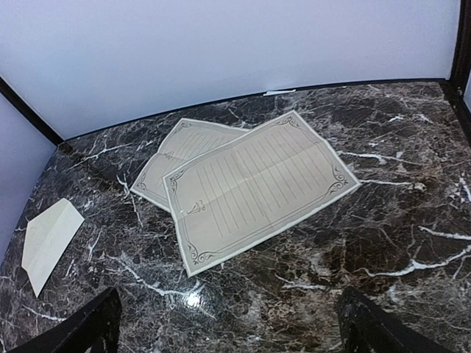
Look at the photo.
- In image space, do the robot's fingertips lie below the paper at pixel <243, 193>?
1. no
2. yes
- 2
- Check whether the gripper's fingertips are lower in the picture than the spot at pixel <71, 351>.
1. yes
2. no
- 2
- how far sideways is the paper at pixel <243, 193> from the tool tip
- right by 1.9 cm
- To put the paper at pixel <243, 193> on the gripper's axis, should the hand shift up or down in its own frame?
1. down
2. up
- 1
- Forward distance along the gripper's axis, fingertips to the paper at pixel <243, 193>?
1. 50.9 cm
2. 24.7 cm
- 2
